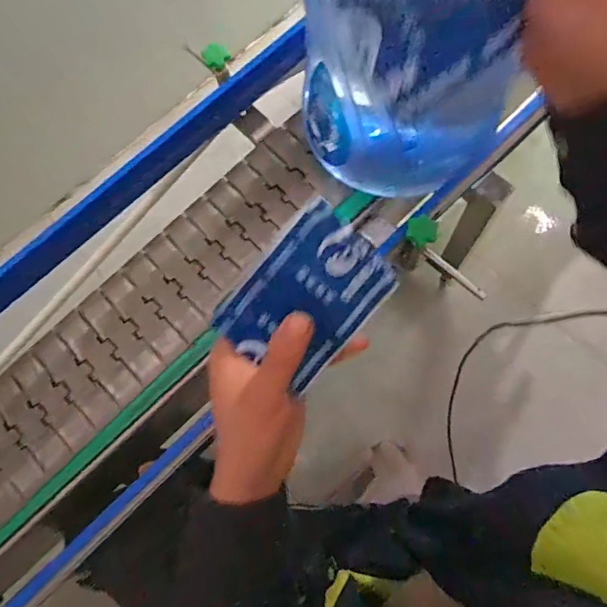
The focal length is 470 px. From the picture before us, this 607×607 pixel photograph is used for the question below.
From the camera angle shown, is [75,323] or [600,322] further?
[600,322]

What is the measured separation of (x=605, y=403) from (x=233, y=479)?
1173mm

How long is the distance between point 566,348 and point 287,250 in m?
1.13

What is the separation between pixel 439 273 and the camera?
4.128 feet

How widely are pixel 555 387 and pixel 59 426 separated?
45.21 inches

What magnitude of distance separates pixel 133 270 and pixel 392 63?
20.61 inches

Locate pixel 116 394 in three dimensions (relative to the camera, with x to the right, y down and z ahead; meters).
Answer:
(-0.239, 0.116, 0.602)

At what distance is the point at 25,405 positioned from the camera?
615 millimetres

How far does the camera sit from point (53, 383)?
0.61 meters

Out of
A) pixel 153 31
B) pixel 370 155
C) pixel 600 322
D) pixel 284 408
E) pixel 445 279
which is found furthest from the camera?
pixel 445 279

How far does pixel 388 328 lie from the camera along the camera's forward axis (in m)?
1.31

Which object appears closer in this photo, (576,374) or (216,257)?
(216,257)

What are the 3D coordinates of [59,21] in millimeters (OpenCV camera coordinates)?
(-372, -430, 719)

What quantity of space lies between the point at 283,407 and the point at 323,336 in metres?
0.05

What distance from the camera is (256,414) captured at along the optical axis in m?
0.29

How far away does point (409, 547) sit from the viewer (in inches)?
23.72

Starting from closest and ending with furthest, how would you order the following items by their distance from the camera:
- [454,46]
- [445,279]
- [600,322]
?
[454,46] → [600,322] → [445,279]

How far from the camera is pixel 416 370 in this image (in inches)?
51.67

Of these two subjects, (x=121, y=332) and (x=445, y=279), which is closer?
(x=121, y=332)

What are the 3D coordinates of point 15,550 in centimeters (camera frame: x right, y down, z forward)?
(-36.9, 31.5, 60.3)

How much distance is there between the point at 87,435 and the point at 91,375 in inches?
3.00

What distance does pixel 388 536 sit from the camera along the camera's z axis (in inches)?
23.99

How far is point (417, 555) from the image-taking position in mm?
597
